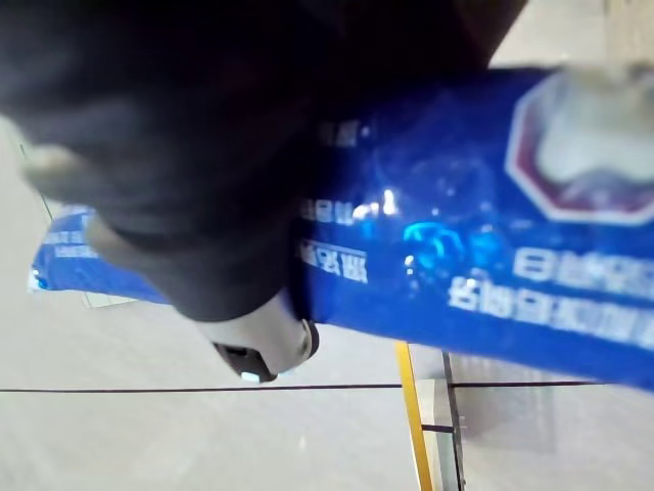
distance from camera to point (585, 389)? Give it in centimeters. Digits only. 38.3
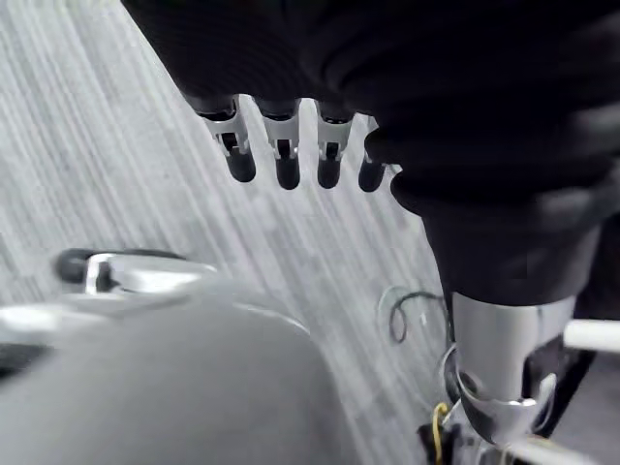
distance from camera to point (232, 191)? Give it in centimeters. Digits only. 69.2
